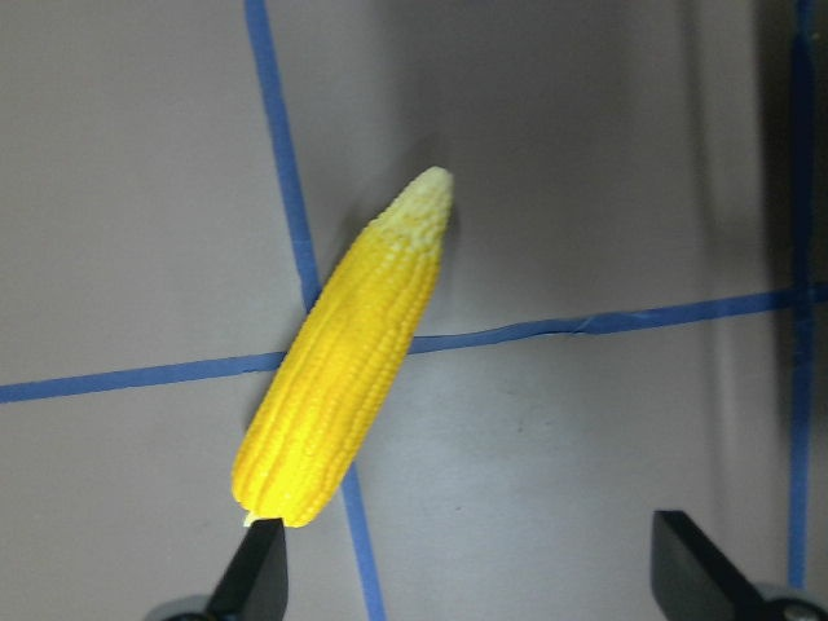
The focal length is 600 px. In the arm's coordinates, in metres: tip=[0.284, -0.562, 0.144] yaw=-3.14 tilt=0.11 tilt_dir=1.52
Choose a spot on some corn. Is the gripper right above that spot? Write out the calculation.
Corn: at (320, 406)
Where the gripper would land: (444, 355)
Gap right in the image ≈ -0.057 m
Gap up in the image ≈ -0.008 m
Image right, in the arm's axes = (cos(yaw), sin(yaw)) = (cos(-3.14), sin(-3.14)) = (-1.000, -0.002)
Image up, in the arm's axes = (-sin(yaw), cos(yaw)) = (0.002, -1.000)
Move = gap right × image right + gap up × image up = -0.057 × (-1.000, -0.002) + (-0.008) × (0.002, -1.000) = (0.057, 0.008) m
Target = tip + move = (0.284, -0.562) + (0.057, 0.008) = (0.341, -0.554) m
Length of the move = √(0.057² + 0.008²) = 0.058 m
Lined up (within 0.02 m)? 0.058 ≥ 0.02, so no
